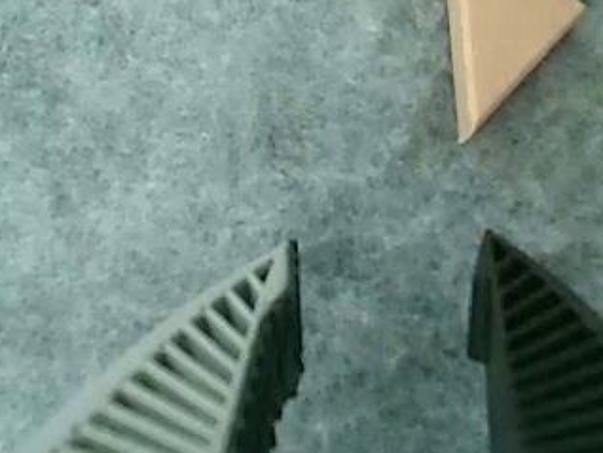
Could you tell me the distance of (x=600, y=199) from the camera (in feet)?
0.497

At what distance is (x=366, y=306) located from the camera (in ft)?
0.489

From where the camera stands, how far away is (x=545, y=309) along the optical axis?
11.7cm

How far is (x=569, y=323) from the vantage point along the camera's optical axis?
11.2 centimetres

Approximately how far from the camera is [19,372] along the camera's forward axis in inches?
5.79

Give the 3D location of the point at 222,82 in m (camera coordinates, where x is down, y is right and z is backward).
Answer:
(-0.026, -0.014, -0.155)

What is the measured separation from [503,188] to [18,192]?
8.4 cm

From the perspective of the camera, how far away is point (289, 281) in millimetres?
122

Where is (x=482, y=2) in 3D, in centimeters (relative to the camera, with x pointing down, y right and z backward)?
(-4.0, 3.2, -14.8)

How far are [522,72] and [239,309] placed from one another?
6.8 centimetres

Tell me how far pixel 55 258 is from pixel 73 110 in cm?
2.6

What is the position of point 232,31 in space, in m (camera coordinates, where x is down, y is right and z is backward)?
(-0.036, -0.013, -0.157)

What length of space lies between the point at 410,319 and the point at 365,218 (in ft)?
0.063

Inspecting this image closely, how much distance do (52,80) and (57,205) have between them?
0.074ft

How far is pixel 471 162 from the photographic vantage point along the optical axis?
0.153 m

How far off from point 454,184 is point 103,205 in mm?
61

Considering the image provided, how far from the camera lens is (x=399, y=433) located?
0.146 m

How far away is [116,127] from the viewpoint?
0.154 metres
